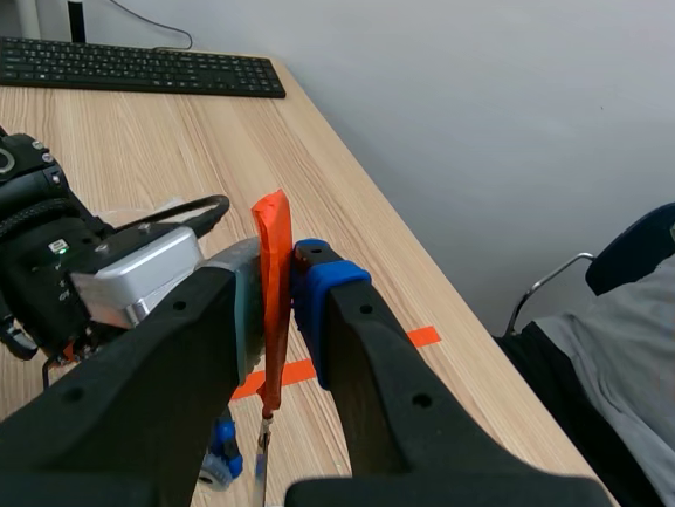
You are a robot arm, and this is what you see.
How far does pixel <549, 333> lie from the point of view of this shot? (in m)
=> 0.741 meters
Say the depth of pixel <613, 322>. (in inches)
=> 27.0 inches
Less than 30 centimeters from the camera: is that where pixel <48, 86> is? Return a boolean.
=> false
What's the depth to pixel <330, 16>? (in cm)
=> 80.7 centimeters
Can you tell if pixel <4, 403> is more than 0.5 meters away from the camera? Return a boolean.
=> false
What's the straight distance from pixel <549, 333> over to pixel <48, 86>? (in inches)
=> 32.9 inches
